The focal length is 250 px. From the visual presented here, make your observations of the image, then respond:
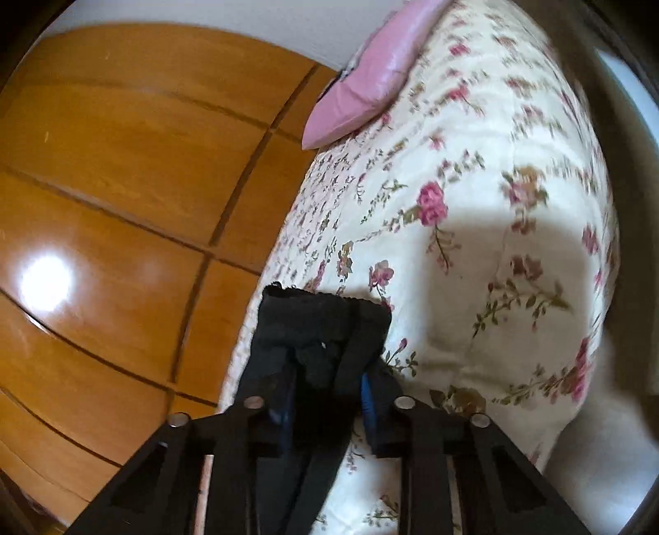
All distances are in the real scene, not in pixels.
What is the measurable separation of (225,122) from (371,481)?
77.8cm

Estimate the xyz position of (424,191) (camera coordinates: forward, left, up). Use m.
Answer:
(0.128, -0.055, 0.053)

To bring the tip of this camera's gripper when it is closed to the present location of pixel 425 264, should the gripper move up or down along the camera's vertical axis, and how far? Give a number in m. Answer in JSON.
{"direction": "up", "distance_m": 0.046}

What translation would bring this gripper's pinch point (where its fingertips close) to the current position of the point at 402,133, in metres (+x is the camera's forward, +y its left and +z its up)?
(0.050, -0.063, 0.165)

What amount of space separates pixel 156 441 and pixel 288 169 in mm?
685

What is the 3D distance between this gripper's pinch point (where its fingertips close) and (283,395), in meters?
0.048

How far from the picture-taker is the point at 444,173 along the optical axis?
115mm

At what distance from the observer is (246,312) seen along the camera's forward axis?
60.5 centimetres

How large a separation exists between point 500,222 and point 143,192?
70.4 centimetres

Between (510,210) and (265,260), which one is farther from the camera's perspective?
(265,260)

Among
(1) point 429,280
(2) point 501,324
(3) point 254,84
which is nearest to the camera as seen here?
(2) point 501,324

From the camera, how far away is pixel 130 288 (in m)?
0.486

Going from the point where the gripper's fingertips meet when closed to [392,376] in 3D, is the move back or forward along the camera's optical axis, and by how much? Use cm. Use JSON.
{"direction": "back", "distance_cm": 3.4}

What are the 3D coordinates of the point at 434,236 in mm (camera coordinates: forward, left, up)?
(110, -51, 23)

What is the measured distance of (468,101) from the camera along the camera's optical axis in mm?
109

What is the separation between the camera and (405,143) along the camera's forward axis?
16.6 cm

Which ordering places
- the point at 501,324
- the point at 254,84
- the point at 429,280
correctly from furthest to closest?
the point at 254,84 > the point at 429,280 > the point at 501,324

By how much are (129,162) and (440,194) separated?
2.404 feet

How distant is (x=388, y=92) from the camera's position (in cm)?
20.8

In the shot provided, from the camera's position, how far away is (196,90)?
1.647 feet

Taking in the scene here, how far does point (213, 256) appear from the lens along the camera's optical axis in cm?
57.2

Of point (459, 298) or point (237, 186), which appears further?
point (237, 186)

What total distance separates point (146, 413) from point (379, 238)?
0.737 m

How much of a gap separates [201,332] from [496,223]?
0.629m

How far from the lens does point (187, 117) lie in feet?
1.673

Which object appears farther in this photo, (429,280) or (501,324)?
(429,280)

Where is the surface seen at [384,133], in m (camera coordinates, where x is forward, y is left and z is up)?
(0.215, -0.058, 0.152)
